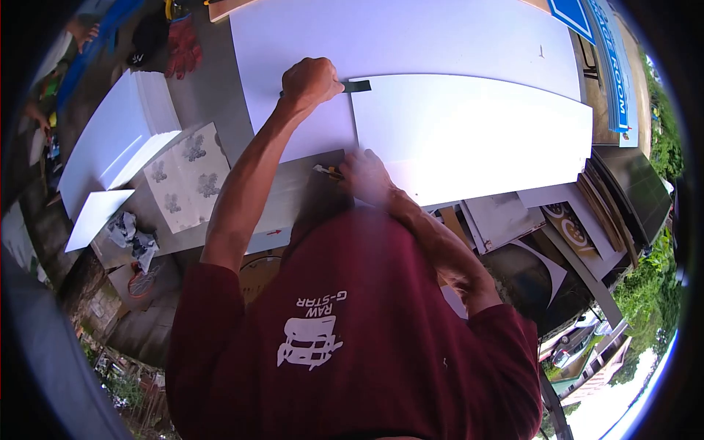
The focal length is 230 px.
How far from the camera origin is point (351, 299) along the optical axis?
0.224 m

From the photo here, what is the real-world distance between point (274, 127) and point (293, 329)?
0.832 feet

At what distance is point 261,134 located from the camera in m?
0.282

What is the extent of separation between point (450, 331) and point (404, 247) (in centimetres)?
14.4

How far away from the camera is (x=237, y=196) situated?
276 millimetres

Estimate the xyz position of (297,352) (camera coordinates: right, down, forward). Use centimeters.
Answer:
(-4.6, 11.8, 18.5)

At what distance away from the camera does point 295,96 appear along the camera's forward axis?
27.4 centimetres

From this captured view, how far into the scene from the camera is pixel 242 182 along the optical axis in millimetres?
276

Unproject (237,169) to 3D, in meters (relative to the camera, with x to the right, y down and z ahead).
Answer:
(-0.151, -0.080, 0.281)

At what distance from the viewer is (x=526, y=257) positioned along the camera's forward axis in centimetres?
102.1

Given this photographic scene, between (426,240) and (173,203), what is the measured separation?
692 millimetres

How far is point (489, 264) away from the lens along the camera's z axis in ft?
3.557

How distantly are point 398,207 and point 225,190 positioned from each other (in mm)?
298

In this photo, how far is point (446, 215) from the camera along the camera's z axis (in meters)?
1.315

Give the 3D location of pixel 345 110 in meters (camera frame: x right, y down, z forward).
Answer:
(-0.003, -0.249, 0.438)

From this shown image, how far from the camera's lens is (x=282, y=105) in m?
0.280
